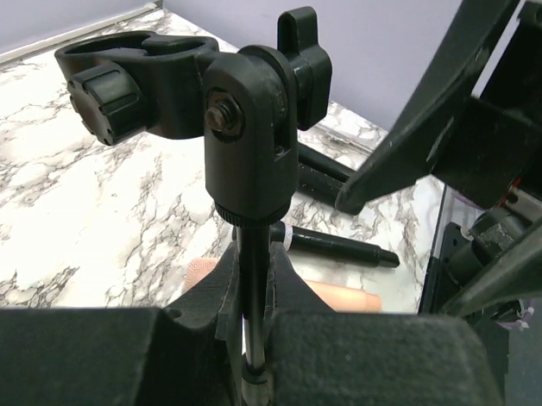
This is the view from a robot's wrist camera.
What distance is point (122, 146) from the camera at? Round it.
Roughly 49 cm from the viewpoint.
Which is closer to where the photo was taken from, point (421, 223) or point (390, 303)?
Point (390, 303) is the nearer one.
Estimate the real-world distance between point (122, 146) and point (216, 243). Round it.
Best guess: 20 cm.
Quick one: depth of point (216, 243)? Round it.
Roughly 43 cm from the viewpoint.
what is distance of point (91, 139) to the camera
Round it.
Roughly 48 cm from the viewpoint.
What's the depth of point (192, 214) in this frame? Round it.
Estimated at 45 cm.
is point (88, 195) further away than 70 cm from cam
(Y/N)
N
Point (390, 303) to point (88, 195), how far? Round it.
Around 41 cm, point to point.
